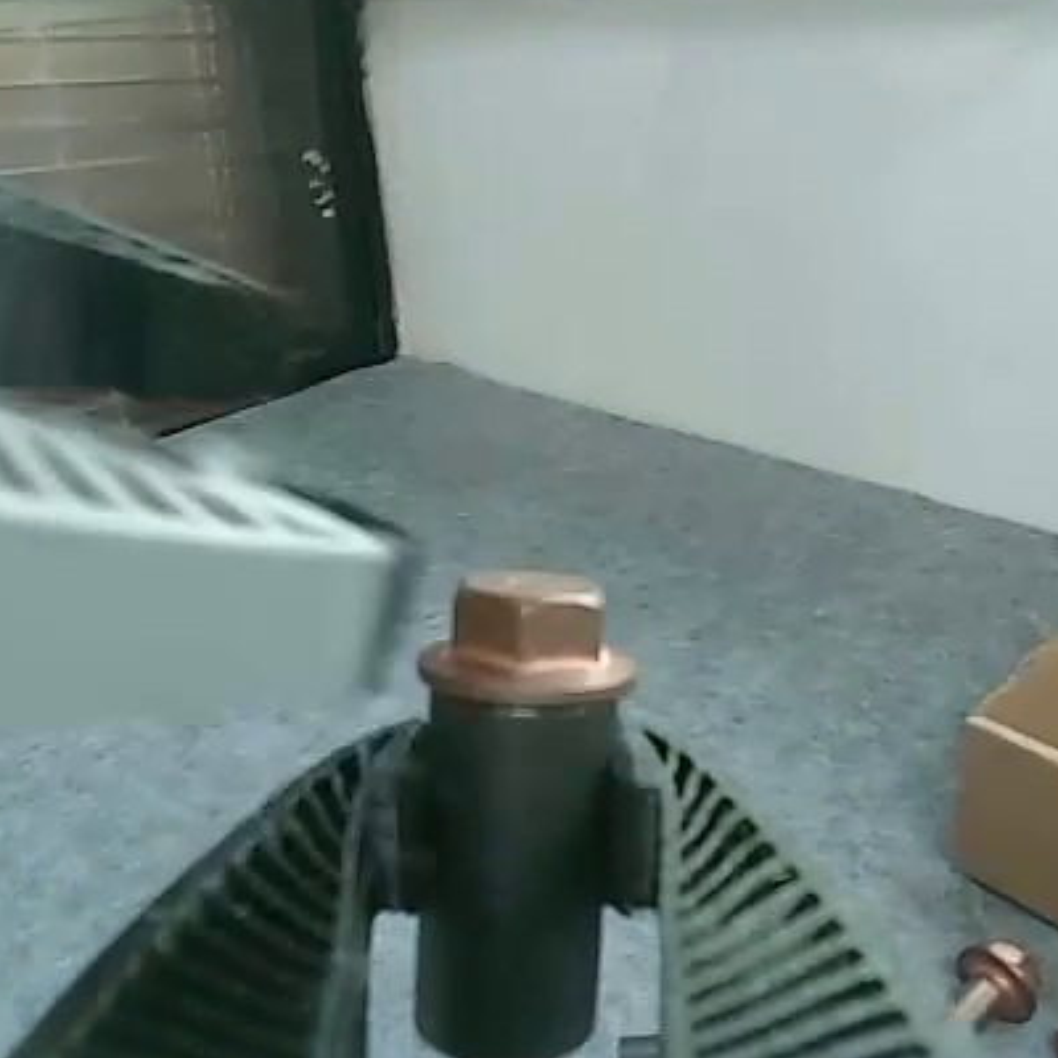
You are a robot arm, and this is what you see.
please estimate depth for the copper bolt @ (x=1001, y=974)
0.29 m.
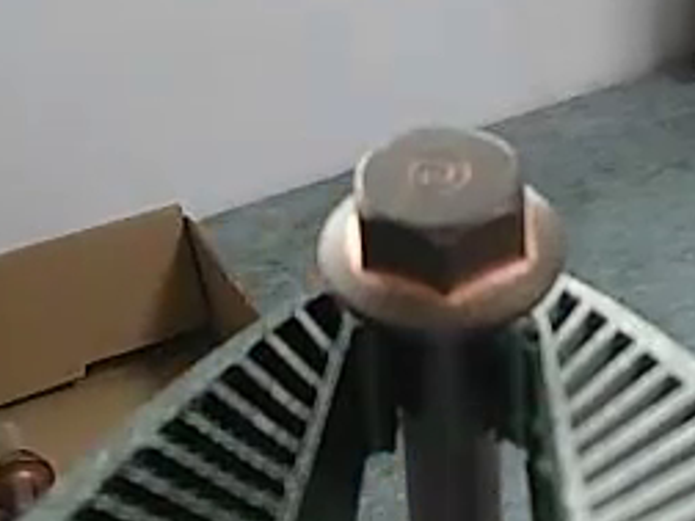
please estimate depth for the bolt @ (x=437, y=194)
0.11 m.
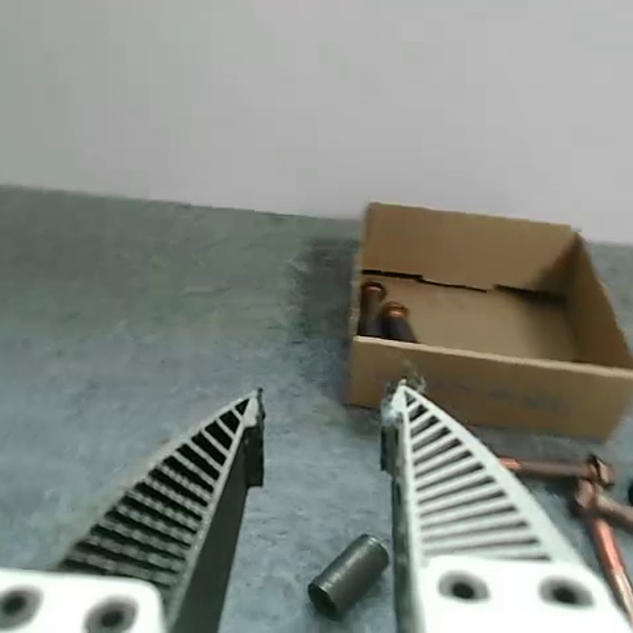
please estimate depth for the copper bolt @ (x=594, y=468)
0.30 m.
